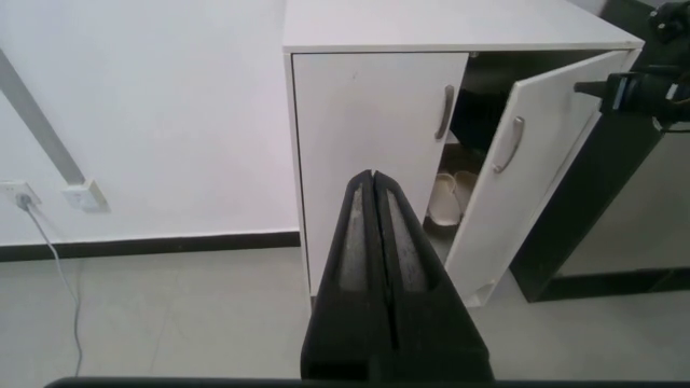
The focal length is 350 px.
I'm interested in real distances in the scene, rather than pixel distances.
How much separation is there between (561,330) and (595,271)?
0.185 metres

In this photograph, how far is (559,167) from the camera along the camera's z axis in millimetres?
618

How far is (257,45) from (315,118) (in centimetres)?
28.6

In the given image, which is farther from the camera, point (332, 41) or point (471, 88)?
point (471, 88)

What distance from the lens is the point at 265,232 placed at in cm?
104.3

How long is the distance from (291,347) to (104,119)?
2.213 ft

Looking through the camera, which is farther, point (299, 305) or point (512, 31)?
point (299, 305)

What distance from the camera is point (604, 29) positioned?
19.56 inches

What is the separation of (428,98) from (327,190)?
21.4 cm

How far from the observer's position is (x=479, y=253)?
2.332 feet

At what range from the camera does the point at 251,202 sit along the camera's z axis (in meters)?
0.955

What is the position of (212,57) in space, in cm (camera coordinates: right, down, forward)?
(-25.1, -27.0, 67.6)

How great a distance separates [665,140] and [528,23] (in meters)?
0.336

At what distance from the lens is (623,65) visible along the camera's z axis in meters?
0.489

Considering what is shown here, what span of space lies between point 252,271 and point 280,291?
0.109 meters

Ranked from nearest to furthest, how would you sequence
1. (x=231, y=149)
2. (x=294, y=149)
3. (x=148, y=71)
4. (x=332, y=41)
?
(x=332, y=41), (x=294, y=149), (x=148, y=71), (x=231, y=149)

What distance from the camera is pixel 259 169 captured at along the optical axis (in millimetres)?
879

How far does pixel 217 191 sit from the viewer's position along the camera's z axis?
0.917 meters

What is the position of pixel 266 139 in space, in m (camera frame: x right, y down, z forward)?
(-0.178, -0.137, 0.818)

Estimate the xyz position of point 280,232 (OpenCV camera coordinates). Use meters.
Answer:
(-0.186, 0.099, 1.043)

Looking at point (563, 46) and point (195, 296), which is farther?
point (195, 296)

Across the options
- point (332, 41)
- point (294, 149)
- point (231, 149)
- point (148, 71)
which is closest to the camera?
point (332, 41)

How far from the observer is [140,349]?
871 mm
